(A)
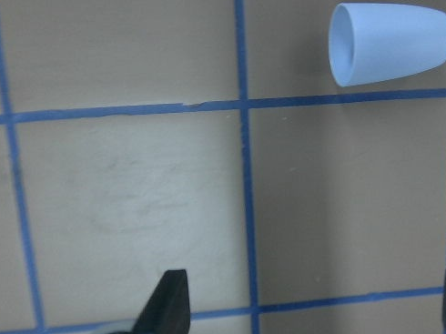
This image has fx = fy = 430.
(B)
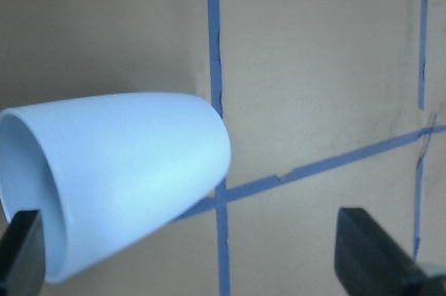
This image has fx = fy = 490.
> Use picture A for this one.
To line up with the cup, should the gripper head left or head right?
right
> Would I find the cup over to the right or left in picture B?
left
